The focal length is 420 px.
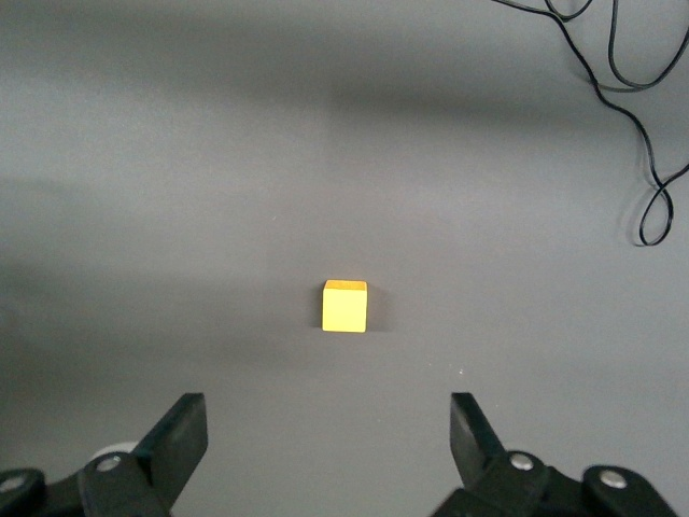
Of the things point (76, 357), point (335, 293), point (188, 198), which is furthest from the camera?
point (76, 357)

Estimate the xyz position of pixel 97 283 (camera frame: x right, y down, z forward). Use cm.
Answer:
(-31.9, 3.0, 52.8)

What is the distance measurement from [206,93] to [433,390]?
1.531 ft

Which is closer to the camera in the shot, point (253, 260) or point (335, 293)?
point (335, 293)

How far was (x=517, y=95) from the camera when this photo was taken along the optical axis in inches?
19.26

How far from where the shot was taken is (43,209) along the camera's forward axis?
0.514 meters

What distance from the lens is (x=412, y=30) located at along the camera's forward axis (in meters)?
0.479

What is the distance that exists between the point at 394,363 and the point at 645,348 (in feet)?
1.071

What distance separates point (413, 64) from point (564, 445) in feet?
1.741

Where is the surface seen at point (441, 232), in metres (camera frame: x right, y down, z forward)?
(0.116, -0.034, 0.514)

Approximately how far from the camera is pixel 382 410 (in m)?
0.551

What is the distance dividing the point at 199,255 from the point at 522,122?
0.426m

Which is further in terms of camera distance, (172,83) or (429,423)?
(429,423)

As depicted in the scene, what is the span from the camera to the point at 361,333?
53.5cm

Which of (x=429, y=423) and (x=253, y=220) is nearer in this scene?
(x=253, y=220)

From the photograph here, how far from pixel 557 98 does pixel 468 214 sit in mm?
170

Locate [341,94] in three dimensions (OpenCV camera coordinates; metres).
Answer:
(-0.007, -0.195, 0.490)

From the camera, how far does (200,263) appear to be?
523 millimetres

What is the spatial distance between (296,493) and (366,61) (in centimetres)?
56.9

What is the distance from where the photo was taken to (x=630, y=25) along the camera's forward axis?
18.74 inches

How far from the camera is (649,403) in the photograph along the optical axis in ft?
1.795

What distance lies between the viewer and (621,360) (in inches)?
21.19

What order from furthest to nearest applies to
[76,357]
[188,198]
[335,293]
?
[76,357]
[188,198]
[335,293]
